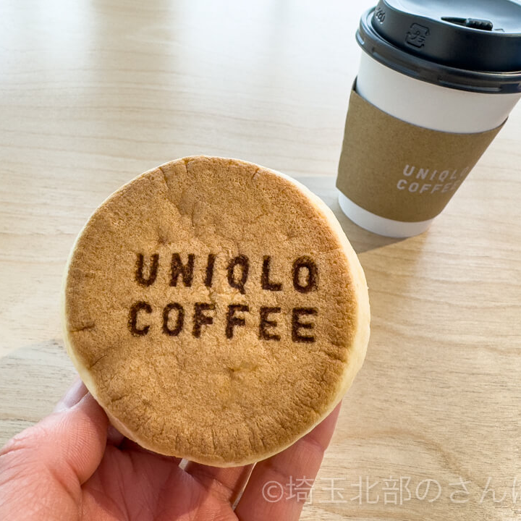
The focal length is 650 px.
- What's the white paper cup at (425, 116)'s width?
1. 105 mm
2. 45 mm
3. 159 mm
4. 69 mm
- 4. 69 mm
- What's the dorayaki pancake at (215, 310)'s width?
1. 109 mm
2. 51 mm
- 1. 109 mm
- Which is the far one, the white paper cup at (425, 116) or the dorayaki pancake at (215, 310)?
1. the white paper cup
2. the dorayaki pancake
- 1. the white paper cup
